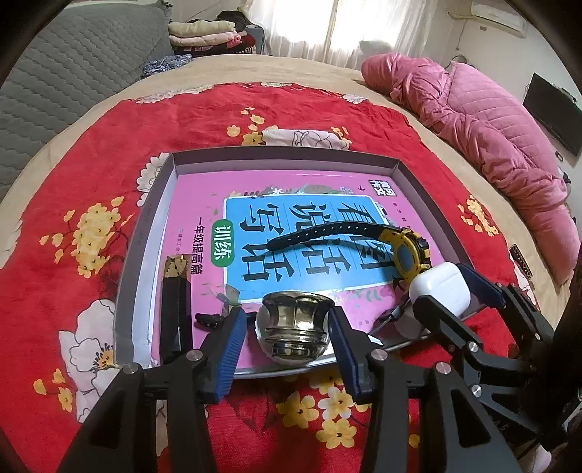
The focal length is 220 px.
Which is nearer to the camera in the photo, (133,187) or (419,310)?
(419,310)

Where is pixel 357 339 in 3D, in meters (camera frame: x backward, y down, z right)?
(-0.087, 0.036, 0.029)

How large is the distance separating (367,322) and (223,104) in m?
0.446

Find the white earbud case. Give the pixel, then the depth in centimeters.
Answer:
[441,291], 12.5 centimeters

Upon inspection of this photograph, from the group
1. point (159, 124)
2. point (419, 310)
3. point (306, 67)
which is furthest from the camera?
point (306, 67)

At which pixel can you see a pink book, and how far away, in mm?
(204, 196), 215 mm

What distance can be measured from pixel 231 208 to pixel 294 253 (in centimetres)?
7.8

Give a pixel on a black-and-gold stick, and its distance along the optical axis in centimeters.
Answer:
[176,302], 12.8 centimeters

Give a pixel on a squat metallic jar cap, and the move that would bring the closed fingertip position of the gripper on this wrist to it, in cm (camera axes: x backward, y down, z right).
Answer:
[294, 329], offset (1.9, 0.4, 0.3)

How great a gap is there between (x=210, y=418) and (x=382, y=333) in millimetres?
138

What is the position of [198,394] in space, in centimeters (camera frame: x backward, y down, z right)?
(-6.0, 4.7, -3.1)

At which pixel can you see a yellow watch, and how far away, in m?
(407, 250), 0.170 m

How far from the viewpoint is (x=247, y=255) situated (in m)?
0.181

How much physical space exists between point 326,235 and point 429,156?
385 mm

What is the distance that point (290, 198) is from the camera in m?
0.228

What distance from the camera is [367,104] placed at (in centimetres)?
46.0

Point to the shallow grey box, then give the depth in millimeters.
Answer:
(145, 233), 159 millimeters

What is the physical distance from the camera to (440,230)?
21.3 centimetres

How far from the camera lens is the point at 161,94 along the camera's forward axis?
412 millimetres

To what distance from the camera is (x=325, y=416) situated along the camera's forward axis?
127mm

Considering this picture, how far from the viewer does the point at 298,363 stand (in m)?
0.112

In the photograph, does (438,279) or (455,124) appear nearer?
(438,279)

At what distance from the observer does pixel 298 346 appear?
110 millimetres
